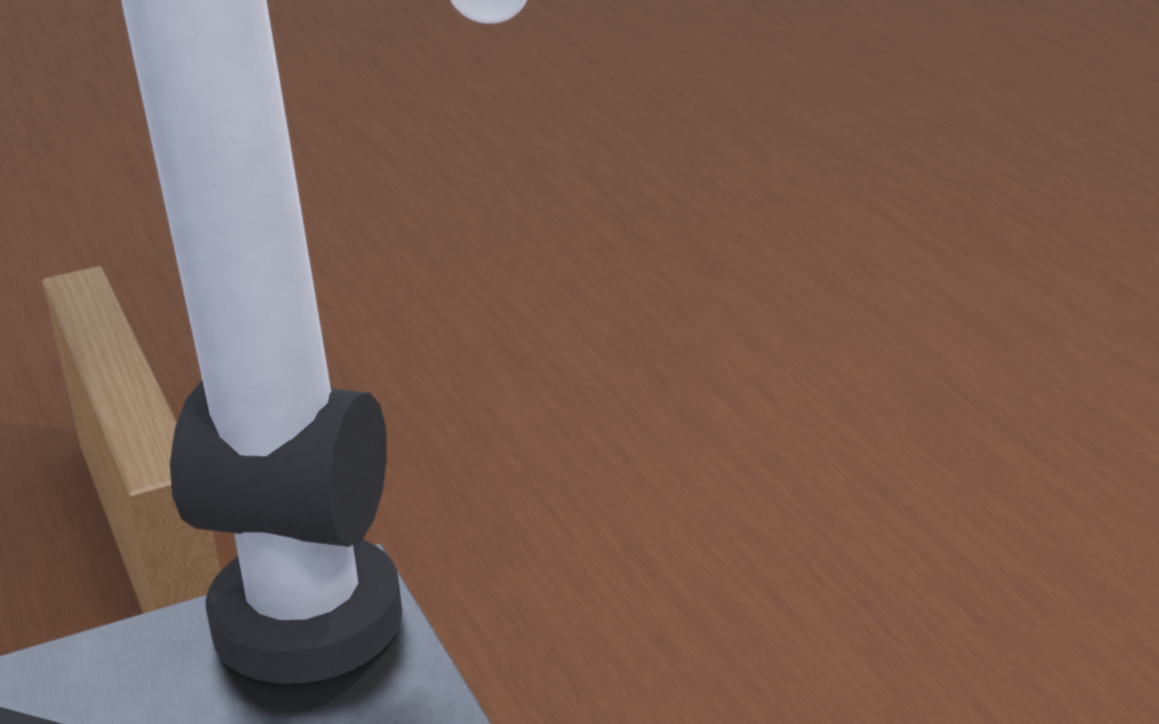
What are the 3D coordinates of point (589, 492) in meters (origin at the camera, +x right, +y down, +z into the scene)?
(0.015, 0.184, 2.381)

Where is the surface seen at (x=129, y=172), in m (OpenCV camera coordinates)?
(-0.914, -0.386, 3.451)

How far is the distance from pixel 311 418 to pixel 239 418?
4.5 centimetres

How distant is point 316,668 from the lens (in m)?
1.121

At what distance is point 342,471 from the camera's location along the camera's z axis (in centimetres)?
107.4

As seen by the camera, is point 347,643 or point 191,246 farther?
point 347,643

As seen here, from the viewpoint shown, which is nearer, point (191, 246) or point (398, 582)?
point (191, 246)

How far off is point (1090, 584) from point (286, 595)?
4.381 feet

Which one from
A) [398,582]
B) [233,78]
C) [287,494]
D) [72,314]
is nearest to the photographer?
[233,78]

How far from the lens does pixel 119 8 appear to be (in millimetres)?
4390

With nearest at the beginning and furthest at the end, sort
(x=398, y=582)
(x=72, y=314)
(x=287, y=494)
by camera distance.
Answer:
(x=287, y=494), (x=398, y=582), (x=72, y=314)

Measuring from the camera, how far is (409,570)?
2.244 m

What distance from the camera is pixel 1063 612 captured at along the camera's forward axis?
2.107 metres

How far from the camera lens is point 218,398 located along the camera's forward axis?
3.458 feet

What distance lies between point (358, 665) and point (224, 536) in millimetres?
1243

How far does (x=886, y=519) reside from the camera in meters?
2.292

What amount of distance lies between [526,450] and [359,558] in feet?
4.254

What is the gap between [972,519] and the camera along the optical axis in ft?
7.490

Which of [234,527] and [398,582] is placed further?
[398,582]

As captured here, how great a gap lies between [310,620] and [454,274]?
188.2 centimetres

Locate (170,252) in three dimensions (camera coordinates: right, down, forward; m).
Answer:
(-0.751, -0.200, 3.116)

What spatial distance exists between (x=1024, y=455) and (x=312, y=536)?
5.087 feet

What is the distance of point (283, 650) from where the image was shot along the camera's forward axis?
111.2cm
